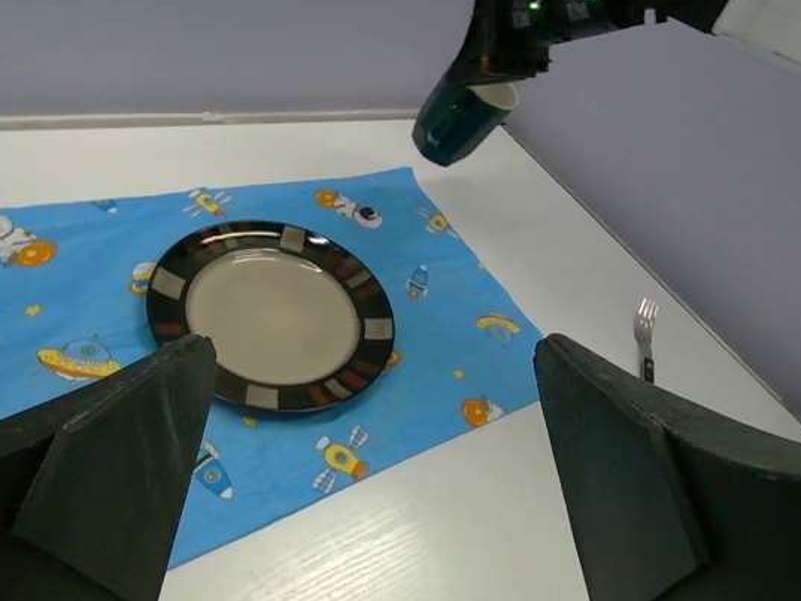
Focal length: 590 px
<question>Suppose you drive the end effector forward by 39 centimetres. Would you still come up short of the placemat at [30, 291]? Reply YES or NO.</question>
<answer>NO</answer>
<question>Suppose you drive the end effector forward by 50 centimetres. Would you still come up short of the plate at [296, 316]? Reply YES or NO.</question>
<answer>NO</answer>
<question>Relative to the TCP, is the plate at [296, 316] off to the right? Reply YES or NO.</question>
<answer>NO</answer>
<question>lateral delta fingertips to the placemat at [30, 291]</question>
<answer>0.296 metres to the left.</answer>
